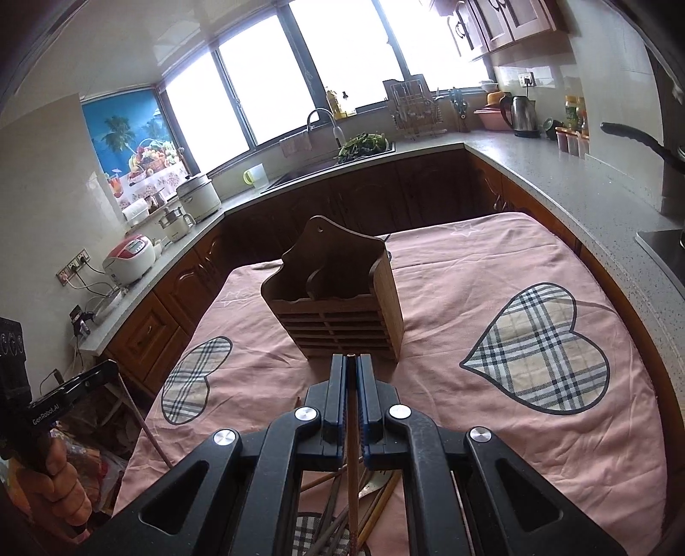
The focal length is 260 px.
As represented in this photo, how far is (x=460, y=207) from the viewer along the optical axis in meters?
1.243

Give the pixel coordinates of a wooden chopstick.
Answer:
(352, 469)

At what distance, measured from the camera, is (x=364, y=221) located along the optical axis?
141.5 centimetres

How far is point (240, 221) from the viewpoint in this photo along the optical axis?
4.939 feet

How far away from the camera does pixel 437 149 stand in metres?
1.083

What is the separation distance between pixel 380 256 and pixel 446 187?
1.132 metres

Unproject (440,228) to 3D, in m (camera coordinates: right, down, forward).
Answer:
(0.207, -0.147, 0.556)

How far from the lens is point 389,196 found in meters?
1.295

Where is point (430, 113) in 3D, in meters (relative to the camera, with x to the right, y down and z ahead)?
(0.496, -1.083, 1.254)

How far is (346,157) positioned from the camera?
4.567ft

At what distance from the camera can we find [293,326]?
0.343 meters

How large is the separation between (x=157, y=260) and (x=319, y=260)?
1.361m

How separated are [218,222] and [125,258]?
634mm

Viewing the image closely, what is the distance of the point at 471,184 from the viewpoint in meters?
1.127

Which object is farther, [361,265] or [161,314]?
[161,314]

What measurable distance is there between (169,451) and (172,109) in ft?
9.007

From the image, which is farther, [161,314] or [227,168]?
[227,168]

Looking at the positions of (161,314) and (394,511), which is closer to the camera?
(394,511)
